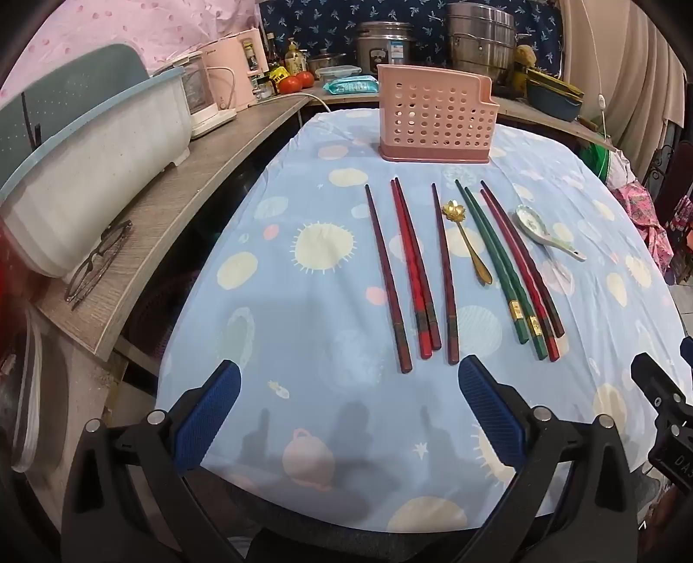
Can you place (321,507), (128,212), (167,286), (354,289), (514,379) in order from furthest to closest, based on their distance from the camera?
(167,286) > (128,212) > (354,289) > (514,379) > (321,507)

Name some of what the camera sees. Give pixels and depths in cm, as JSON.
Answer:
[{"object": "pink perforated utensil holder", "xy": [435, 119], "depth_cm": 31.1}, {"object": "gold flower spoon", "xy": [468, 243], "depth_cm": 25.5}, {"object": "white ceramic spoon", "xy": [546, 232], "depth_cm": 24.9}, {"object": "pink kettle", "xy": [230, 74], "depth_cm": 49.4}, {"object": "wooden counter", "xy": [173, 208], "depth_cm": 27.1}, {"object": "blue tablecloth", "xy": [303, 312], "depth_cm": 21.9}]

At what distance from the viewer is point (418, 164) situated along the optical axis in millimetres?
358

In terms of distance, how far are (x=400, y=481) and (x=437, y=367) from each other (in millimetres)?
87

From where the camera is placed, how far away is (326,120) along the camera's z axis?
50.9 centimetres

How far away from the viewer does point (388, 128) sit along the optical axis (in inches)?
13.07

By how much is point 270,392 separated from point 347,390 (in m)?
0.056

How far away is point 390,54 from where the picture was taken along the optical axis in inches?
27.36

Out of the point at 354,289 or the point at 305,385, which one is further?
the point at 354,289

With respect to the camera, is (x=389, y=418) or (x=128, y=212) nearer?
(x=389, y=418)

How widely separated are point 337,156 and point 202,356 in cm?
33.5

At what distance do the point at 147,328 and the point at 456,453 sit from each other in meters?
0.577

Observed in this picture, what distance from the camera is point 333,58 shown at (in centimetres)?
85.3

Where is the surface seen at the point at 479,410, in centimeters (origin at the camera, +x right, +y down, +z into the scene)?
(5.2, 5.2, 8.7)

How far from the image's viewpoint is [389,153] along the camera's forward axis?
36.1 cm

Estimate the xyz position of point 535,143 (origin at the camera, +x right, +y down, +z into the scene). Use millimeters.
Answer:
(441, -323, 445)

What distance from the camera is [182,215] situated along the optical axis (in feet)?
0.862

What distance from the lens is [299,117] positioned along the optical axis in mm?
639
